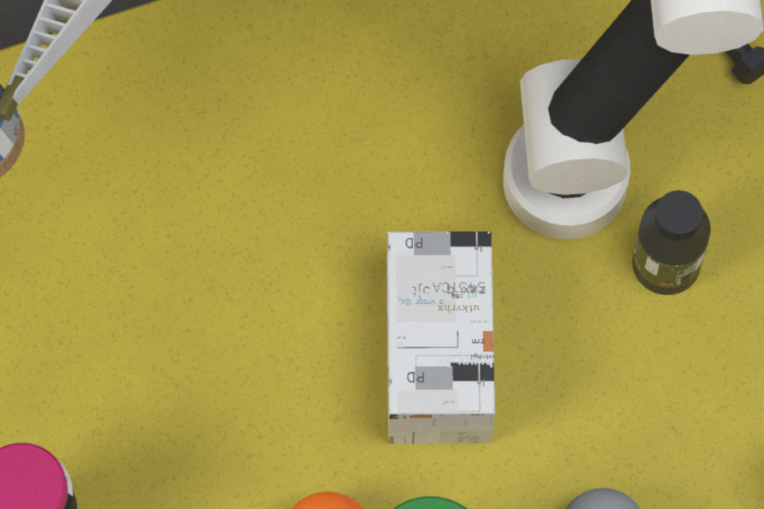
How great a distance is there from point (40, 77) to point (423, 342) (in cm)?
30.7

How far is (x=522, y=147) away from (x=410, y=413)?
21.2 cm

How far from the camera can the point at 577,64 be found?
2.221 metres

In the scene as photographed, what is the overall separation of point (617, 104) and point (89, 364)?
404 millimetres

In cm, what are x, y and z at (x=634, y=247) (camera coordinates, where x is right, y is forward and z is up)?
(16.8, 229.8, 0.4)

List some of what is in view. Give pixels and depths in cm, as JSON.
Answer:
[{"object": "bottle", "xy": [671, 243], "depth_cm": 223.6}]

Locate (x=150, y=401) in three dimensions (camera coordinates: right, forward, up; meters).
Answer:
(-0.153, 2.281, -0.097)

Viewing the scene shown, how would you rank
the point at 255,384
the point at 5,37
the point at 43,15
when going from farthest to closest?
the point at 5,37 > the point at 255,384 > the point at 43,15

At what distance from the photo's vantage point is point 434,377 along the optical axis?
2.217m

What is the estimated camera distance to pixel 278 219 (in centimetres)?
232.5

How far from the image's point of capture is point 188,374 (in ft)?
7.504

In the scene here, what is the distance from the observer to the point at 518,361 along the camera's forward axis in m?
2.292

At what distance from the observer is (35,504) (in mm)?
2123

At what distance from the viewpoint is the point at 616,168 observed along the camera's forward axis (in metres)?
2.219

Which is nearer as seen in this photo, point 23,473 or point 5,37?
point 23,473

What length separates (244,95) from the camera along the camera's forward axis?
235.5 centimetres

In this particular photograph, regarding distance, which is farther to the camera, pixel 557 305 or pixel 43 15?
pixel 557 305

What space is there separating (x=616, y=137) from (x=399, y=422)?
23.1 cm
